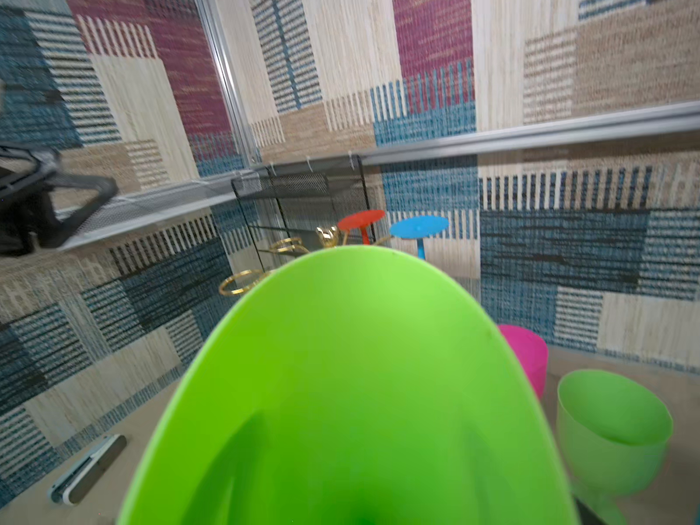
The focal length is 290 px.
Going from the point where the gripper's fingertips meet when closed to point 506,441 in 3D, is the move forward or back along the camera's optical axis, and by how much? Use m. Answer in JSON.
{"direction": "back", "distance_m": 0.028}

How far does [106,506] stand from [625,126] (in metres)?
0.909

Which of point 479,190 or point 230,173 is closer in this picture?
point 479,190

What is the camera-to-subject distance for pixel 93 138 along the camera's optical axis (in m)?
0.618

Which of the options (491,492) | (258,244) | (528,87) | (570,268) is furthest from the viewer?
(258,244)

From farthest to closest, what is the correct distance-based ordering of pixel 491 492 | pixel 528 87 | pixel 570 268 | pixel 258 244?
pixel 258 244
pixel 570 268
pixel 528 87
pixel 491 492

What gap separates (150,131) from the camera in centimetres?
69.8

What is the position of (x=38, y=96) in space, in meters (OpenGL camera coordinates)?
(-0.565, 0.283, -0.552)

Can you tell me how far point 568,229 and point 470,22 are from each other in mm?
367

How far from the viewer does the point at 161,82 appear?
0.705 meters

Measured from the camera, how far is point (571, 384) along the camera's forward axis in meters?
0.305

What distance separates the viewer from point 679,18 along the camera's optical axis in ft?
1.144

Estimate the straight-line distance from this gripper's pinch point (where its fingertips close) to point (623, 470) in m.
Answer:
0.299

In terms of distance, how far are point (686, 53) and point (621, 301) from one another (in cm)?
34.9

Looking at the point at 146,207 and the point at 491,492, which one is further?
the point at 146,207

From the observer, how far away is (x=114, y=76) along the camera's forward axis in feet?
2.081

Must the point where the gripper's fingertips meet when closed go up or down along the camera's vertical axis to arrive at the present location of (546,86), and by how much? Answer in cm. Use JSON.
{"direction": "up", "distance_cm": 30.7}

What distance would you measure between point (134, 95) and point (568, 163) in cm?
88.1

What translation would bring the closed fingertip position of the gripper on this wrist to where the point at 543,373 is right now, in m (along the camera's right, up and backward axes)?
(0.220, -0.069, -0.238)

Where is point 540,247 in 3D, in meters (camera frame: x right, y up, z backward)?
(0.362, 0.027, -0.548)

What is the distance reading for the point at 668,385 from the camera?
44.8 cm

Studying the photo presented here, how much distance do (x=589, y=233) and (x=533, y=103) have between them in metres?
0.228

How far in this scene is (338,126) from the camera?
68.8 cm

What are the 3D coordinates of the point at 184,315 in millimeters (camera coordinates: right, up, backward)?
(-432, -130, -793)

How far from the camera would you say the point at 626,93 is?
402 millimetres

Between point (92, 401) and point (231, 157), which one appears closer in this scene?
point (92, 401)

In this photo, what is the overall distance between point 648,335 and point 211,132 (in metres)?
1.049
